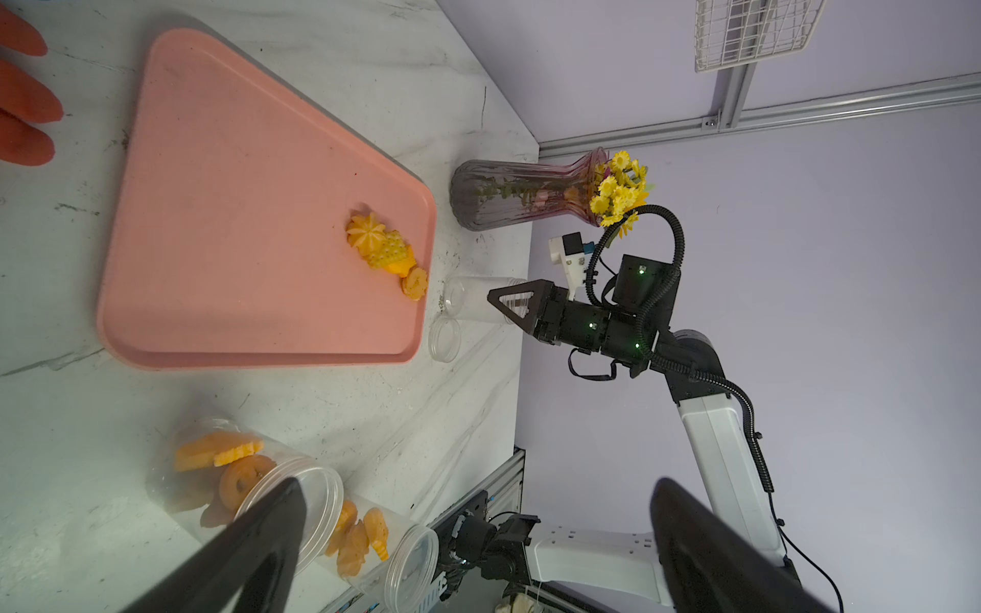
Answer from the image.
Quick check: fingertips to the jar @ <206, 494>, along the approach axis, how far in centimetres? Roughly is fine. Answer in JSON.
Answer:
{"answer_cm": 8}
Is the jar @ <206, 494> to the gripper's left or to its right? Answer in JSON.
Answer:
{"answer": "left"}
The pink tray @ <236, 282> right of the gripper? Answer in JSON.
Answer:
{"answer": false}
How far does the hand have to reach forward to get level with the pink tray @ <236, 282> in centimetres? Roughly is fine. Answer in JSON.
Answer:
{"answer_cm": 19}
